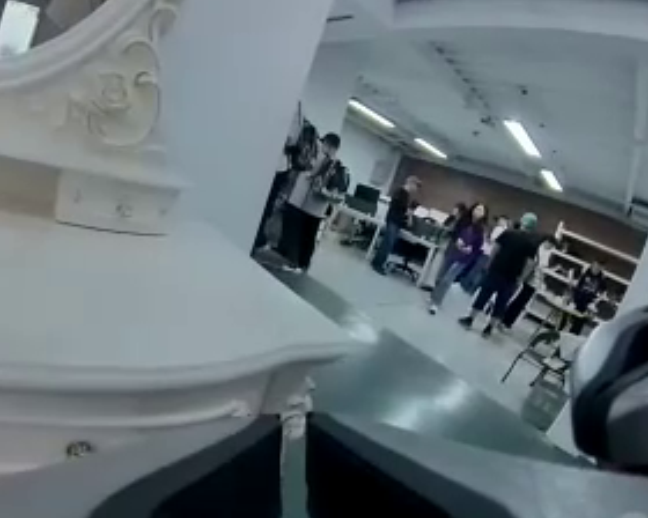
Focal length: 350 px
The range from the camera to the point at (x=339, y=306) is three hundred four centimetres.
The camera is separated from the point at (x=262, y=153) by seventy-five centimetres.
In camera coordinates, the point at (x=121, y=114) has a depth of forty-eight centimetres.
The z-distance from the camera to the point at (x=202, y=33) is fifty-three centimetres.
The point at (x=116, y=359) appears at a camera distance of twenty-three centimetres.
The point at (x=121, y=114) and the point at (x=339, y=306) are two hundred sixty-eight centimetres apart.
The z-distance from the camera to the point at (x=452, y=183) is five hundred twenty-seven centimetres.
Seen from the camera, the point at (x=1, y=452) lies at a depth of nineteen centimetres.
